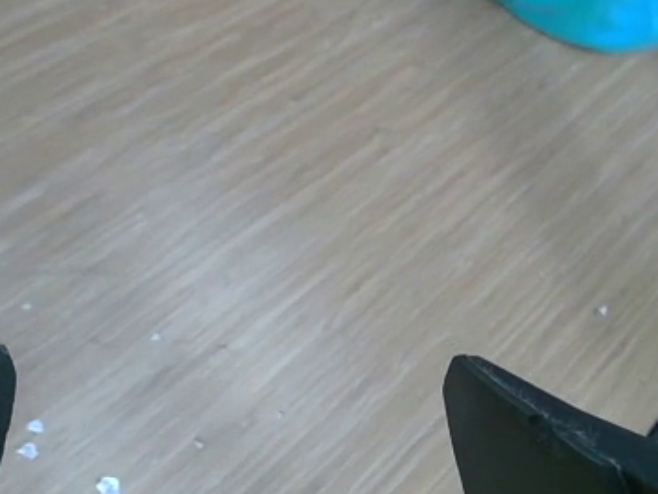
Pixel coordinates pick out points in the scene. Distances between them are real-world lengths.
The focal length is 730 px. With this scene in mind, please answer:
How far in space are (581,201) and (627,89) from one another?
0.103 meters

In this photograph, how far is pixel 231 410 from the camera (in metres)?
0.346

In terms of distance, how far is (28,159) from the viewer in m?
0.304

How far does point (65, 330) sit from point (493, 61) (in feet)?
1.029

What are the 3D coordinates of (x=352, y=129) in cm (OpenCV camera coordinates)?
(1.2, -6.4, 40.5)

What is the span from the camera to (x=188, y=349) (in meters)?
0.337

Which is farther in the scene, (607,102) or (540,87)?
(607,102)

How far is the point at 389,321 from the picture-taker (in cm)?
40.6

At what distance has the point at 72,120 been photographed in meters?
0.317

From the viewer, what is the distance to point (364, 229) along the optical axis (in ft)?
1.319

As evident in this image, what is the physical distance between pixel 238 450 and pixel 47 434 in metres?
0.093

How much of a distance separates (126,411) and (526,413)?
24.3 centimetres

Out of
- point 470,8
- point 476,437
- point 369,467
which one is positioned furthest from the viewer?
point 470,8

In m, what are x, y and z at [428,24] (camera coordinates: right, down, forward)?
(0.058, -0.132, 0.445)

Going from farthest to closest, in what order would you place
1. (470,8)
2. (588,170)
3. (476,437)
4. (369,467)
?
1. (588,170)
2. (470,8)
3. (369,467)
4. (476,437)

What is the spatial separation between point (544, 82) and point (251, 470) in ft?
1.048

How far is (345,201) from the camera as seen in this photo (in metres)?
0.397

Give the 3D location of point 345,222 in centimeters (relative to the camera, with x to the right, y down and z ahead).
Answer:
(0.8, -1.3, 39.6)

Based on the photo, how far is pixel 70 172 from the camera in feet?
1.031

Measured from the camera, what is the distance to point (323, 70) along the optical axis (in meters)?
0.398

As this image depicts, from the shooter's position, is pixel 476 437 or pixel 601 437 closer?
pixel 601 437

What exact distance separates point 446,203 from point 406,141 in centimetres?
4.5

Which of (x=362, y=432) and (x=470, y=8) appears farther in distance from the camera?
(x=470, y=8)
